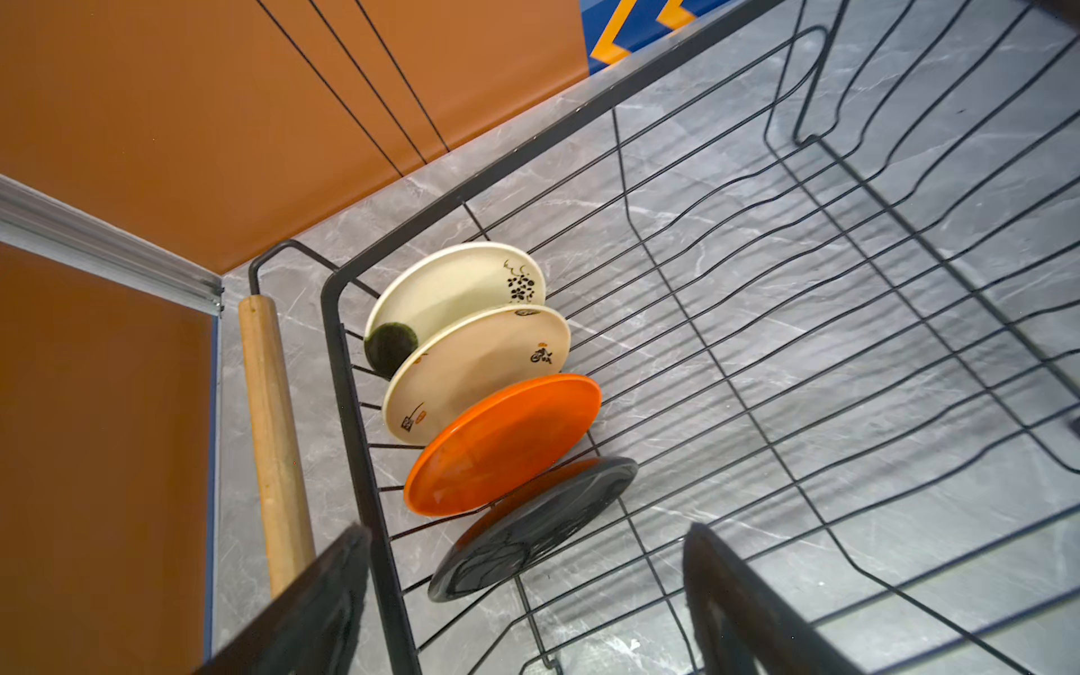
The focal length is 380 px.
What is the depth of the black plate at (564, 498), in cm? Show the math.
Actual span ≈ 13.0 cm
Opposite edges: (428, 591), (623, 457)
Span in the image = √((623 - 428)² + (591 - 457)²) = 237 px
Distance from the camera = focal length × actual span / span in the image = 380 × 13.0 / 237 = 20.8 cm
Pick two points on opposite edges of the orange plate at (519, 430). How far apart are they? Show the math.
Actual span ≈ 14.2 cm
Opposite edges: (405, 500), (598, 385)
Span in the image = √((598 - 405)² + (500 - 385)²) = 225 px
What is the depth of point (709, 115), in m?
0.392
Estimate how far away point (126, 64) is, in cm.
33.6
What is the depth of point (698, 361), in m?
0.325
